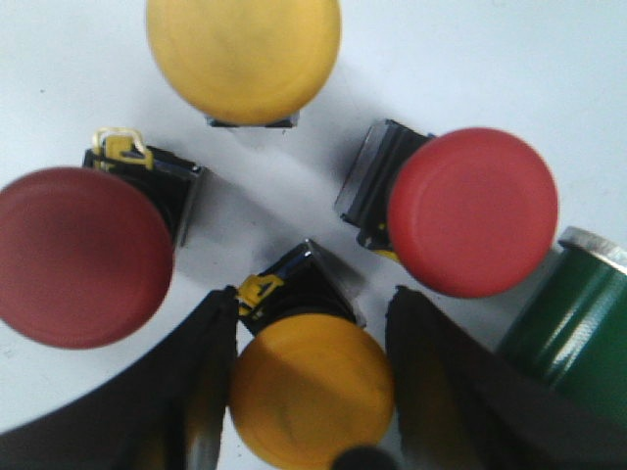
[request] Does the red button at pixel (473,206) measure less than 20 millimetres from side to side?
[reply] no
